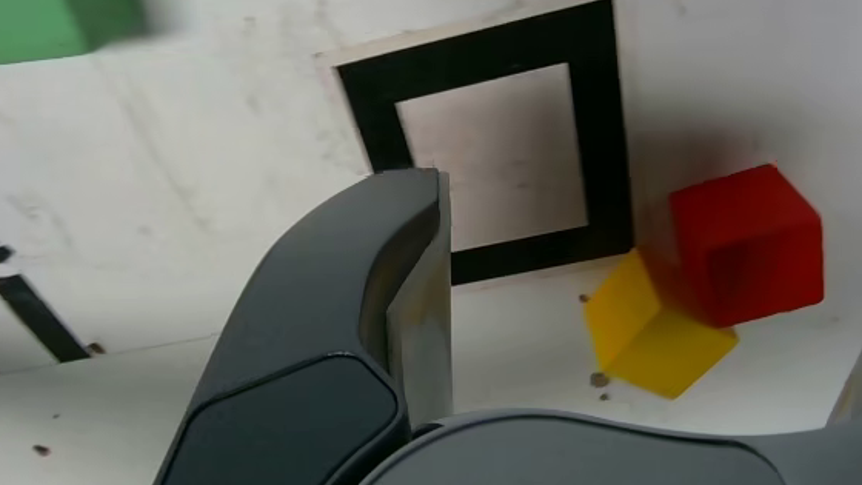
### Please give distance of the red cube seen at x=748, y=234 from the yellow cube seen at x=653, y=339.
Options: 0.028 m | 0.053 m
0.053 m

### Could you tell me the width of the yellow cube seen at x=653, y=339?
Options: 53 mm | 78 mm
53 mm

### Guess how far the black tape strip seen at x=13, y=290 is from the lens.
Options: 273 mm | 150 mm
273 mm

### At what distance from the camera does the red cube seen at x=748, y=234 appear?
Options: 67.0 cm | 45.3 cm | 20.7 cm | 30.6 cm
20.7 cm

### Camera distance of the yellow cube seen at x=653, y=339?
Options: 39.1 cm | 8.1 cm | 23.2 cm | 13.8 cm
23.2 cm

